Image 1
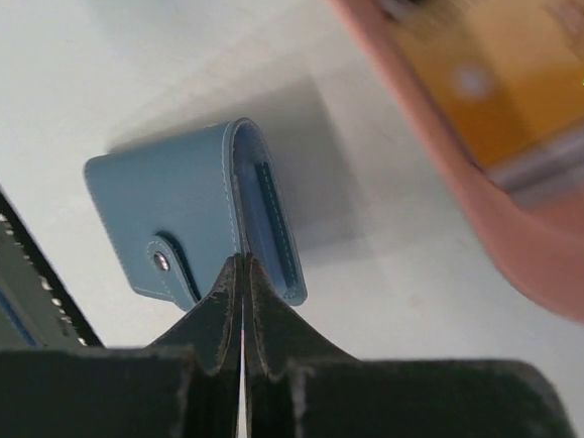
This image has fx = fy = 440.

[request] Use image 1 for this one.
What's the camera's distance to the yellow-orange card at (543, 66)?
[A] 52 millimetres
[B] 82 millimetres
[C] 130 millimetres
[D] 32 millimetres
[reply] C
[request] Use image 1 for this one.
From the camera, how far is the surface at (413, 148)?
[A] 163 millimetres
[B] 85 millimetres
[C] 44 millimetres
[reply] A
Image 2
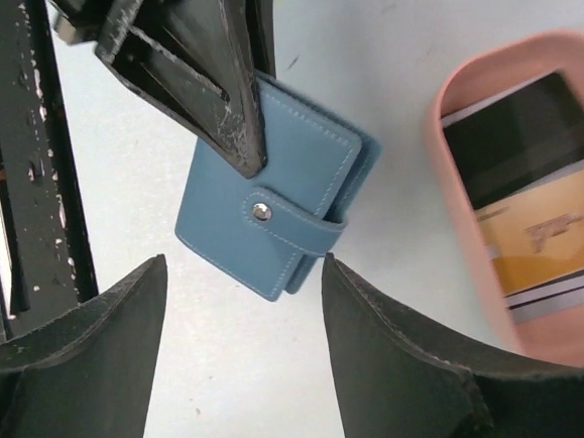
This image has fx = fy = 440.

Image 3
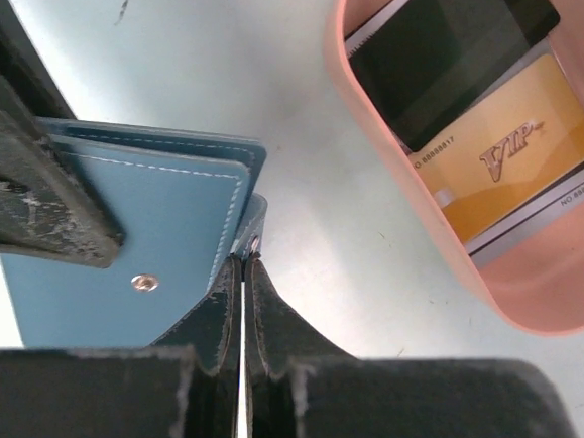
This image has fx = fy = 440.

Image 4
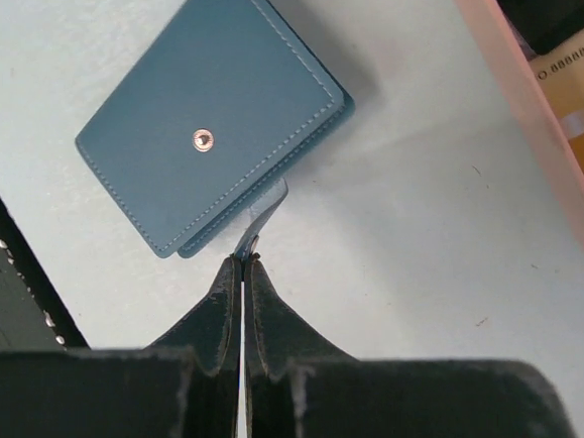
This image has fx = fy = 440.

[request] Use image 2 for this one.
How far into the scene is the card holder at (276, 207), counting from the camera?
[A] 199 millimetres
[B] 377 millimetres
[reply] A
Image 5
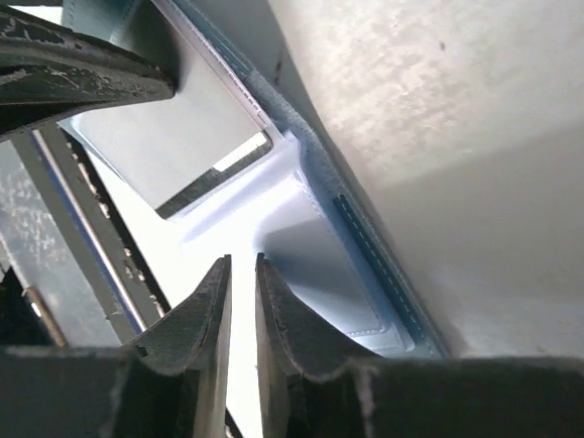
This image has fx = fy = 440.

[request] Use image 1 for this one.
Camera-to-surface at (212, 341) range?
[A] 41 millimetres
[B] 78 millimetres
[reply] B
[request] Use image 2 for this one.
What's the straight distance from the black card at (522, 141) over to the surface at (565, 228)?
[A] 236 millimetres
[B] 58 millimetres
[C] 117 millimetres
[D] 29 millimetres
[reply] B
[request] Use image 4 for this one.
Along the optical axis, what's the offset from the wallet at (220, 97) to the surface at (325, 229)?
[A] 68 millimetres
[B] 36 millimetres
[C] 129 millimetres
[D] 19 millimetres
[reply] B
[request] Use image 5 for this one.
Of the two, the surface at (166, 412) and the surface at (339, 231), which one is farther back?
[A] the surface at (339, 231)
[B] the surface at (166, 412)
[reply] A
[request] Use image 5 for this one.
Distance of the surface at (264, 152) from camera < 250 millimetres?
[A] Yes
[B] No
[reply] A
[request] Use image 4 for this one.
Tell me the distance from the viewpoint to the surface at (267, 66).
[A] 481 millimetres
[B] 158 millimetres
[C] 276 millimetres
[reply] B
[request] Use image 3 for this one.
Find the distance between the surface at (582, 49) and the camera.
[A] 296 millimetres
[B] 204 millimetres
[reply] B
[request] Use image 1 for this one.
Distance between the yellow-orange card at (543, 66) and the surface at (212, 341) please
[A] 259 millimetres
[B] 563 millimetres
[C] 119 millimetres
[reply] C
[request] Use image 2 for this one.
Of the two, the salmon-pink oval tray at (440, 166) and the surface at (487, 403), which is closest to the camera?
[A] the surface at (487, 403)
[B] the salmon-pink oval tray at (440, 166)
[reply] A
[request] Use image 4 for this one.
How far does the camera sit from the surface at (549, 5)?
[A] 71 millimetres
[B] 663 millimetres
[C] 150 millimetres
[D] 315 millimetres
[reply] C
